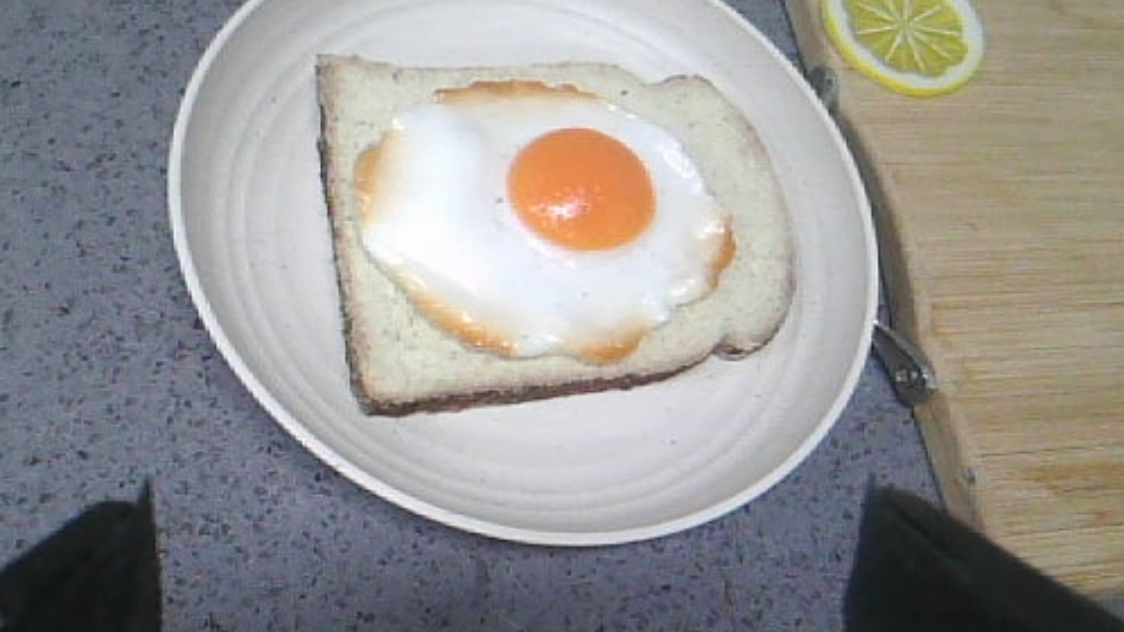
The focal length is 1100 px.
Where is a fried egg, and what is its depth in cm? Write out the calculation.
Location: (547, 224)
Edge pixels: (443, 91), (635, 345)
Apparent size = sqrt((635 - 443)^2 + (345 - 91)^2) = 318 px
Actual size ≈ 9.1 cm
Distance = focal length * actual size / apparent size = 1100 * 9.1 / 318 = 31.5 cm
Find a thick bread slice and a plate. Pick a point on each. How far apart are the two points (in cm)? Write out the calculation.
Thick bread slice: at (405, 364), depth ≈ 28.4 cm
Plate: at (646, 461), depth ≈ 29.8 cm
Gap in the image plane ≈ 6.9 cm
Depth gap = 29.8 - 28.4 = 1.4 cm
Straight-line distance = sqrt(gap in the image plane^2 + depth gap^2) = sqrt(6.9^2 + 1.4^2) = 7.0 cm
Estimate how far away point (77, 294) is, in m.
0.29
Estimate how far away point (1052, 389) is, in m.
0.33
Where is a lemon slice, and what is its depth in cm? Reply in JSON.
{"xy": [897, 19], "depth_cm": 38.5}
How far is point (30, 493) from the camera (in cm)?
26.6
